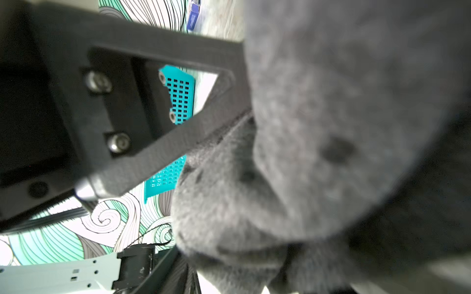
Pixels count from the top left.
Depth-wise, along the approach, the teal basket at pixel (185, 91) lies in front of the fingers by 37.5cm.
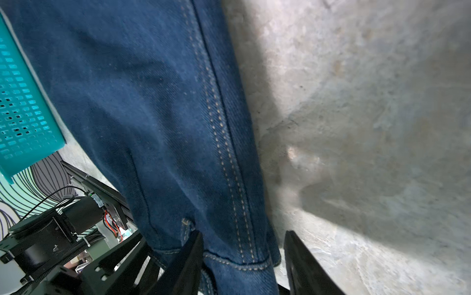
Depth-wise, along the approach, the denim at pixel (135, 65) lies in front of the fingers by 4.0cm.
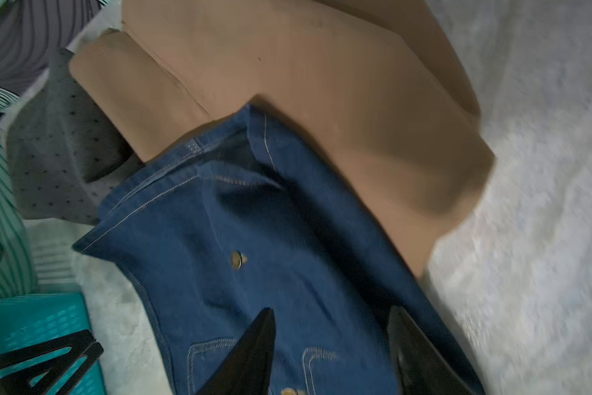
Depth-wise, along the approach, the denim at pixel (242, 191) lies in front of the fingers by 9.8cm.
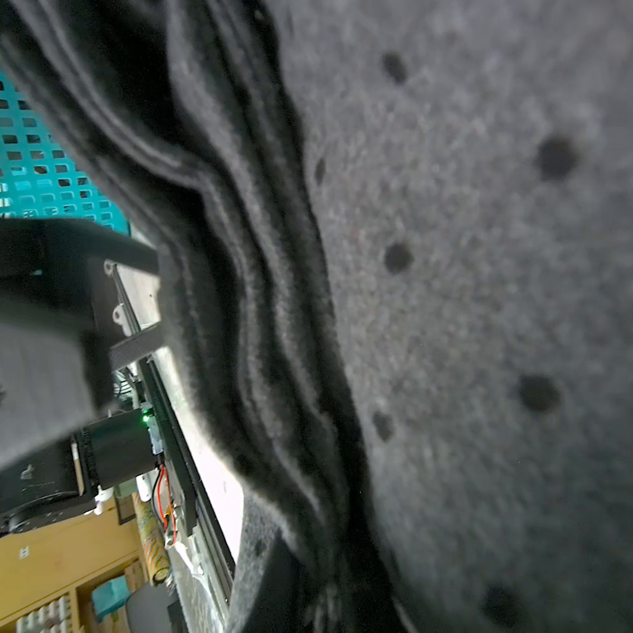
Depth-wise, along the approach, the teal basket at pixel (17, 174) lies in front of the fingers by 21.7cm.
